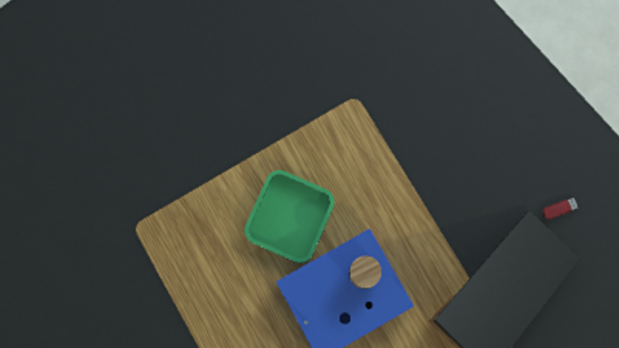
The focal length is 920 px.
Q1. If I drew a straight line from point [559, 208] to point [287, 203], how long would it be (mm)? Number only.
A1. 362

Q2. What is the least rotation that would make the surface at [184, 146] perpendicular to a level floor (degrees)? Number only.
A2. 90

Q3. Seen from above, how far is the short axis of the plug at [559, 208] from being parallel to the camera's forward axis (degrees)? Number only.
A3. 20

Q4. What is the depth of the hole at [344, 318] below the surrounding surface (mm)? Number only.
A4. 18

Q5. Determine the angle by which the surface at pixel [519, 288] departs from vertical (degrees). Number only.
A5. 66

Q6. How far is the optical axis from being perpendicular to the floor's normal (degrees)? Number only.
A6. 81

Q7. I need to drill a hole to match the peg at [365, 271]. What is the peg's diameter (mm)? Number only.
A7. 39

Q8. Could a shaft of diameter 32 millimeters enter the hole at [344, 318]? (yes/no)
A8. No

